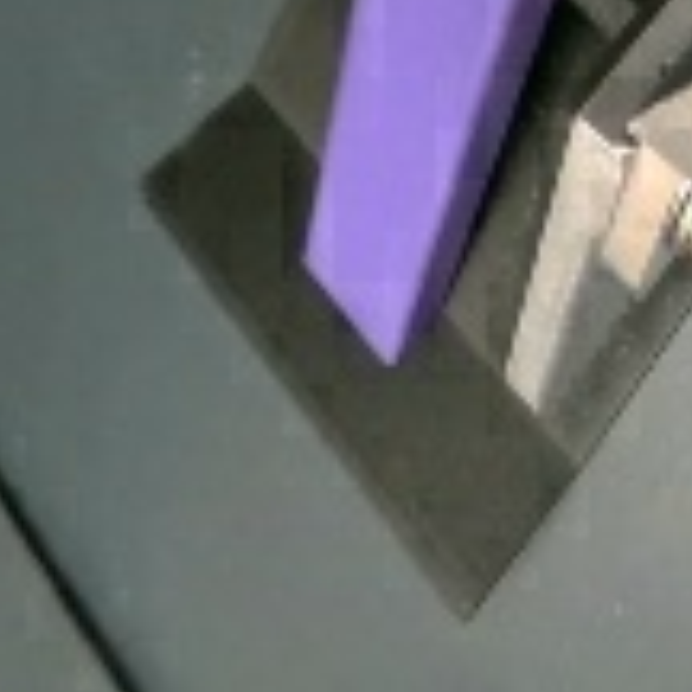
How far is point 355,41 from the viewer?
0.673 ft

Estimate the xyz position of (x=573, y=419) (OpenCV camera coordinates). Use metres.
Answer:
(0.055, 0.013, 0.250)

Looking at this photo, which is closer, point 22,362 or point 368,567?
point 368,567

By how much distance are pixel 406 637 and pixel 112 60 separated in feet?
0.53

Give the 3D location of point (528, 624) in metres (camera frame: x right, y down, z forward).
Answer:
(0.047, 0.055, 0.269)

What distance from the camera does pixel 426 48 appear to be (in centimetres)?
19.1

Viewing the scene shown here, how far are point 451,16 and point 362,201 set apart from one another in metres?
0.05

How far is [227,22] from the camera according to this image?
29.0cm

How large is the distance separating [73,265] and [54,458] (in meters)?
0.05

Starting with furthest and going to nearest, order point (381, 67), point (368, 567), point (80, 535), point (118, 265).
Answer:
point (80, 535), point (118, 265), point (368, 567), point (381, 67)

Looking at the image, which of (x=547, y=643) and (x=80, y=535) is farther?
(x=80, y=535)

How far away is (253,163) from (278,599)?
101 millimetres

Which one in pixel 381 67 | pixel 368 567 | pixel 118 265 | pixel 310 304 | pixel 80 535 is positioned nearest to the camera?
pixel 381 67

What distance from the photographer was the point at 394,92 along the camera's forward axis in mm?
204

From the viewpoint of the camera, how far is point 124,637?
33.7 centimetres

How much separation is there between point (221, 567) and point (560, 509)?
11.0cm

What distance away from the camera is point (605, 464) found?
10.05 inches

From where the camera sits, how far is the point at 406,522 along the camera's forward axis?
0.24 m

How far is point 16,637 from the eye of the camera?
1.088 ft

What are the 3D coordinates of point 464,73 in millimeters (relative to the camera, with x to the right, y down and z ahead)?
(22, -38, 187)

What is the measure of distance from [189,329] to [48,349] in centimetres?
6.1

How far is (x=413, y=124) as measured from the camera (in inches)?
8.04

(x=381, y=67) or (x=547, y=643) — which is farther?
(x=547, y=643)
